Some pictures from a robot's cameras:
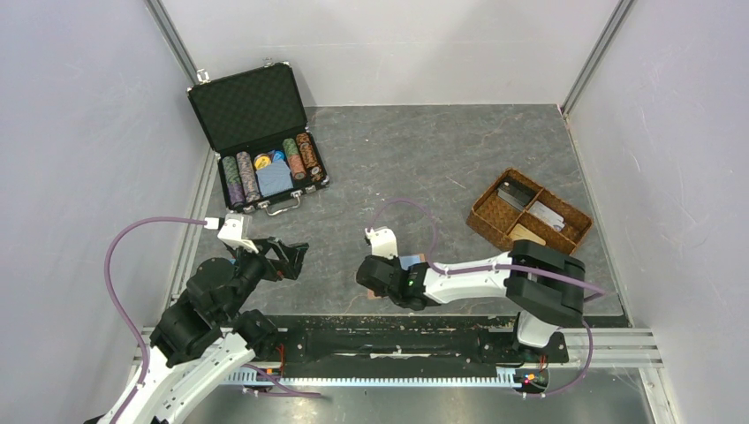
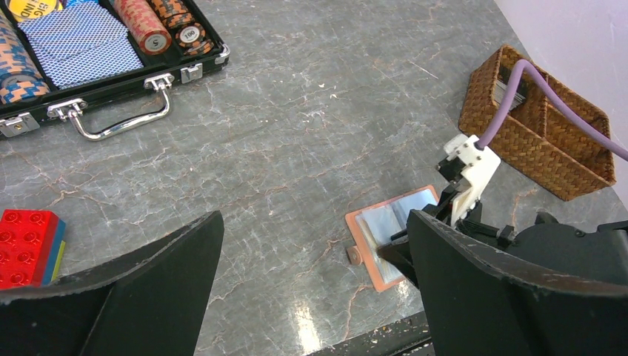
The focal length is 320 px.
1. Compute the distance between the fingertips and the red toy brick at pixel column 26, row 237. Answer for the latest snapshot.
26.2 centimeters
